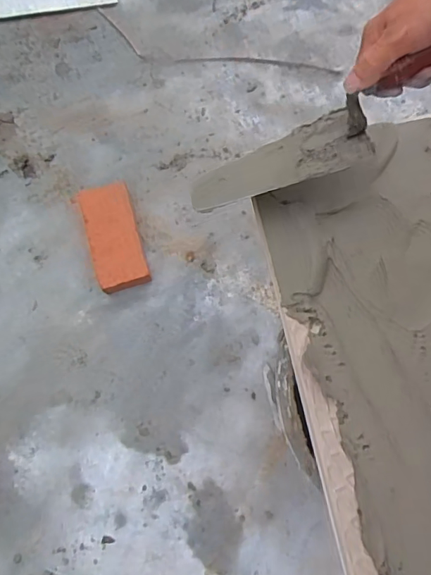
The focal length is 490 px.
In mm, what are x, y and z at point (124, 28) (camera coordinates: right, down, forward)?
(-190, -539, 975)

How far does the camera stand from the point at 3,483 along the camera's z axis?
812 millimetres

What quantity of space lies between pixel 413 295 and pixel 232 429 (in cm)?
42.6

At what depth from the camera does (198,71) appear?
0.95 metres

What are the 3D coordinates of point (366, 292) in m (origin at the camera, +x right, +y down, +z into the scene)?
(0.157, 0.005, 0.509)

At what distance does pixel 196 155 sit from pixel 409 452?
0.66 m

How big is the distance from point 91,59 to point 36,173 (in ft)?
0.87

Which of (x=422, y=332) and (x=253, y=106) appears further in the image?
(x=253, y=106)

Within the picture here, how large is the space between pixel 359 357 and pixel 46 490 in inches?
23.18

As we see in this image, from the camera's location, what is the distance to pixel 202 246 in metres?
0.89

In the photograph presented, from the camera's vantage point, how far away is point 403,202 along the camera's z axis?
53.0 cm

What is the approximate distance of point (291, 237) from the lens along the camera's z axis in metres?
0.53

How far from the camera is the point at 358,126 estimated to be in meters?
0.47

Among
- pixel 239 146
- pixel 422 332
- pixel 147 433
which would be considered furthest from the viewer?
pixel 239 146

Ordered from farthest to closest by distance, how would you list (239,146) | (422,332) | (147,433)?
(239,146) > (147,433) > (422,332)

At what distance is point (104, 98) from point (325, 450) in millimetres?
786

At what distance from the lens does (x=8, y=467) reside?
819mm

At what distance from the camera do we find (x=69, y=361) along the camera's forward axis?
2.773ft

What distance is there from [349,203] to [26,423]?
640 millimetres

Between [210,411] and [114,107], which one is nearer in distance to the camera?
[210,411]

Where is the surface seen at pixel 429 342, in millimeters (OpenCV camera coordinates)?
(213, 54, 493)

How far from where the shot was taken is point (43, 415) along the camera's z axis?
0.83 meters

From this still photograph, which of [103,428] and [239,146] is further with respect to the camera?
[239,146]
